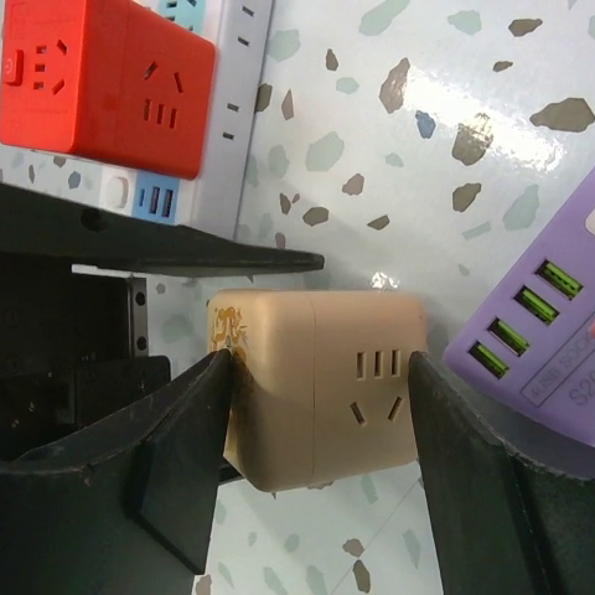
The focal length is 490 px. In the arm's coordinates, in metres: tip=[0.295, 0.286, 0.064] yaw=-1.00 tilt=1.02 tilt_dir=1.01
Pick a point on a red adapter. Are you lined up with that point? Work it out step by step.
Red adapter: pixel (108, 81)
Spot straight below the gripper: (321, 363)
Gap right in the image ≈ -0.076 m
Gap up in the image ≈ 0.099 m
Image right, in the arm's axes = (cos(yaw), sin(yaw)) = (cos(-1.00), sin(-1.00)) = (0.540, -0.841)
Image up, in the arm's axes = (-sin(yaw), cos(yaw)) = (0.841, 0.540)
Move = gap right × image right + gap up × image up = -0.076 × (0.540, -0.841) + 0.099 × (0.841, 0.540) = (0.042, 0.117) m
New position = tip + move = (0.295, 0.286) + (0.042, 0.117) = (0.337, 0.403) m
Length of the move = √(0.042² + 0.117²) = 0.124 m
Lined up (within 0.02 m)? 0.124 ≥ 0.02, so no
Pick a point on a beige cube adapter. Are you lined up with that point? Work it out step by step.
Beige cube adapter: pixel (320, 414)
Spot straight below the gripper: (321, 363)
Gap right in the image ≈ 0.006 m
Gap up in the image ≈ -0.013 m
Image right, in the arm's axes = (cos(yaw), sin(yaw)) = (cos(-1.00), sin(-1.00)) = (0.540, -0.841)
Image up, in the arm's axes = (-sin(yaw), cos(yaw)) = (0.841, 0.540)
Move = gap right × image right + gap up × image up = 0.006 × (0.540, -0.841) + (-0.013) × (0.841, 0.540) = (-0.008, -0.012) m
New position = tip + move = (0.295, 0.286) + (-0.008, -0.012) = (0.287, 0.274) m
Length of the move = √((-0.008)² + (-0.012)²) = 0.014 m
Lined up (within 0.02 m)? 0.014 < 0.02, so yes
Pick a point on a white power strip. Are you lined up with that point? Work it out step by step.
White power strip: pixel (237, 24)
Spot straight below the gripper: (321, 363)
Gap right in the image ≈ -0.068 m
Gap up in the image ≈ 0.144 m
Image right, in the arm's axes = (cos(yaw), sin(yaw)) = (cos(-1.00), sin(-1.00)) = (0.540, -0.841)
Image up, in the arm's axes = (-sin(yaw), cos(yaw)) = (0.841, 0.540)
Move = gap right × image right + gap up × image up = -0.068 × (0.540, -0.841) + 0.144 × (0.841, 0.540) = (0.084, 0.135) m
New position = tip + move = (0.295, 0.286) + (0.084, 0.135) = (0.379, 0.421) m
Length of the move = √(0.084² + 0.135²) = 0.159 m
Lined up (within 0.02 m)? 0.159 ≥ 0.02, so no
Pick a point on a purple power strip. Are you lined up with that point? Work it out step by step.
Purple power strip: pixel (568, 383)
Spot straight below the gripper: (321, 363)
Gap right in the image ≈ 0.065 m
Gap up in the image ≈ -0.004 m
Image right, in the arm's axes = (cos(yaw), sin(yaw)) = (cos(-1.00), sin(-1.00)) = (0.540, -0.841)
Image up, in the arm's axes = (-sin(yaw), cos(yaw)) = (0.841, 0.540)
Move = gap right × image right + gap up × image up = 0.065 × (0.540, -0.841) + (-0.004) × (0.841, 0.540) = (0.032, -0.057) m
New position = tip + move = (0.295, 0.286) + (0.032, -0.057) = (0.327, 0.229) m
Length of the move = √(0.032² + (-0.057)²) = 0.065 m
Lined up (within 0.02 m)? 0.065 ≥ 0.02, so no
